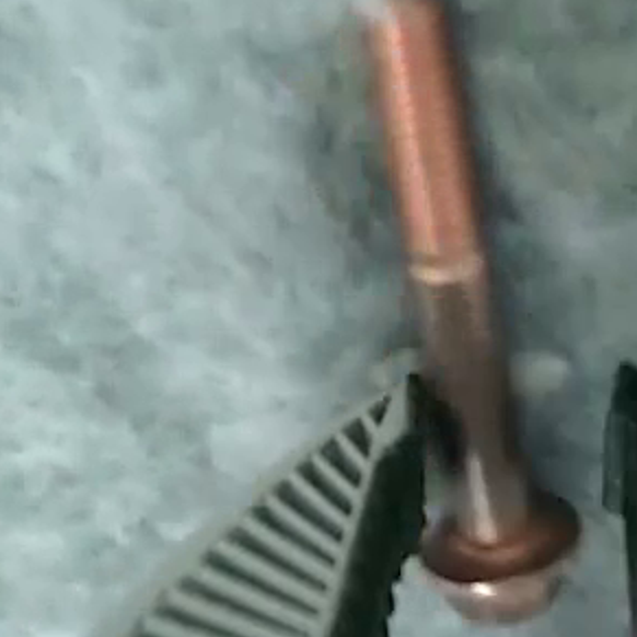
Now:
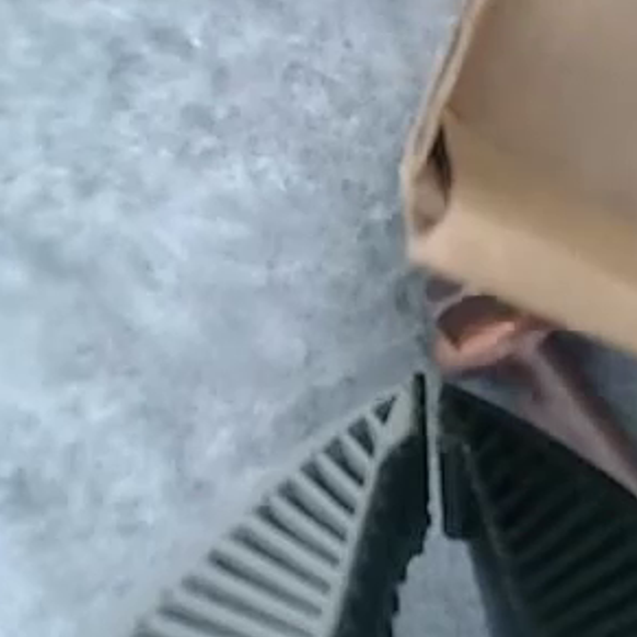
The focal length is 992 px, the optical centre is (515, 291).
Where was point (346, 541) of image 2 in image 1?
on the gripper
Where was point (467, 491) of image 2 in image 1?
on the gripper
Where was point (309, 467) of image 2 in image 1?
on the gripper
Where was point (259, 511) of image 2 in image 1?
on the gripper
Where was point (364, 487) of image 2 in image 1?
on the gripper
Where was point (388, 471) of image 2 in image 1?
on the gripper
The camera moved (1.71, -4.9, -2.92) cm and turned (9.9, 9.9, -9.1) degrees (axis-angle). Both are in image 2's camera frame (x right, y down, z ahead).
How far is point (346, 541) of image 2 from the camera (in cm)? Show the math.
Match in image 1: it moves with the camera, so can't triangulate
Estimated depth: about 10.0 cm
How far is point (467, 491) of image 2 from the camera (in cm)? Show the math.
Match in image 1: it moves with the camera, so can't triangulate
Estimated depth: about 11.5 cm
